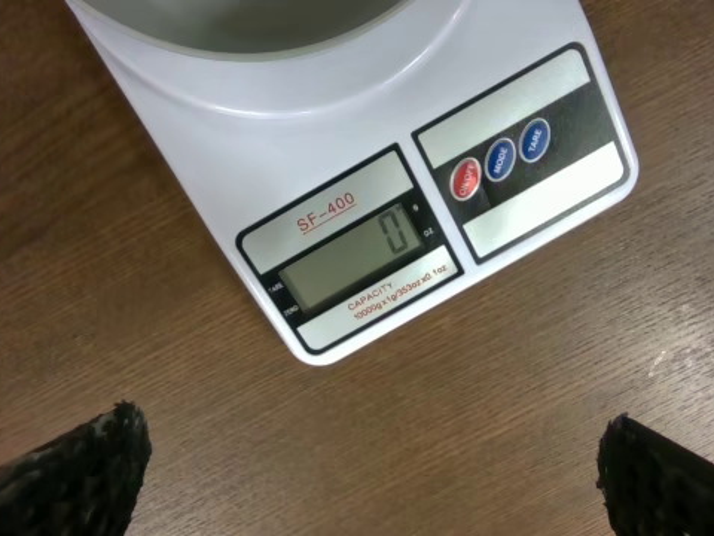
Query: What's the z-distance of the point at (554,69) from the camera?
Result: Estimated at 16.7 centimetres.
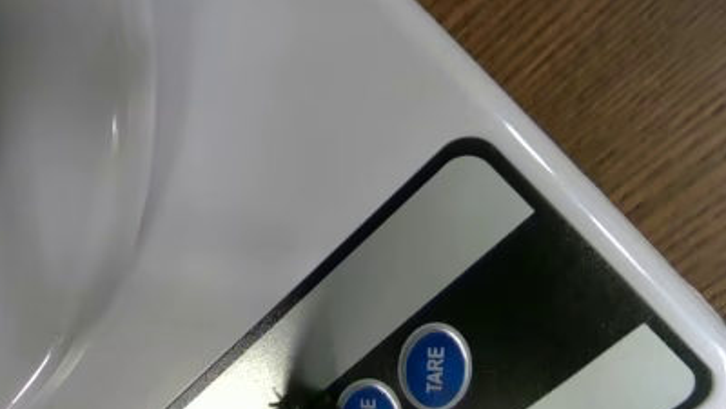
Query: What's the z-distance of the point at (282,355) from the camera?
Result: Estimated at 9.0 centimetres.
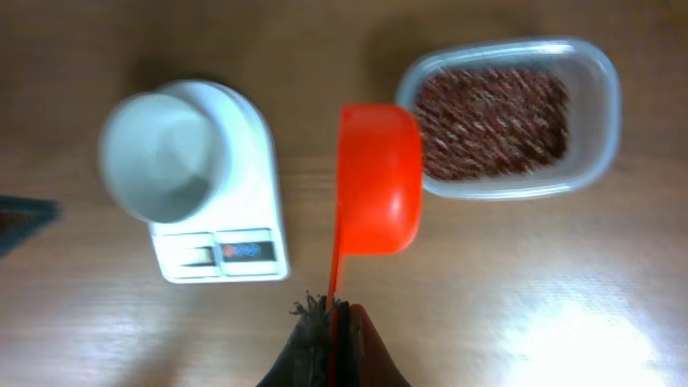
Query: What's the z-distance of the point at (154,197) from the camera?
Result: Estimated at 35.7 centimetres.
